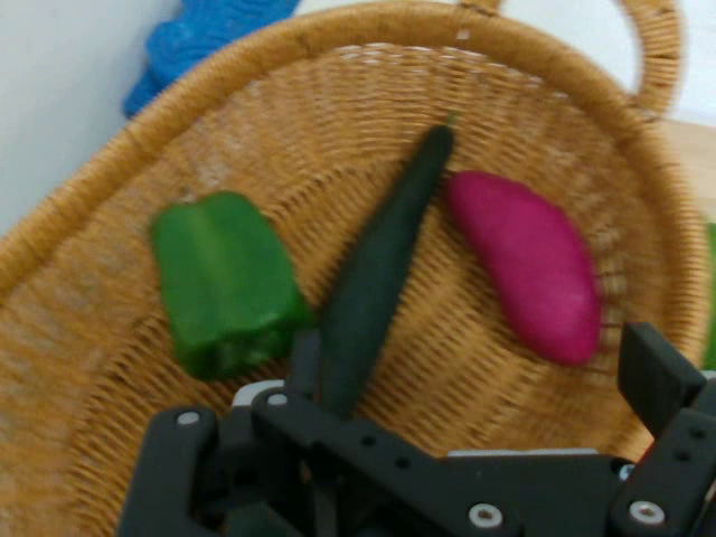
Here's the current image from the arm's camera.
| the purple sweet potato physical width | 2 inches. |
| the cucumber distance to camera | 12 inches. |
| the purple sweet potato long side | 4 inches. |
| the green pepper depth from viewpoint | 11 inches. |
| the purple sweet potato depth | 12 inches. |
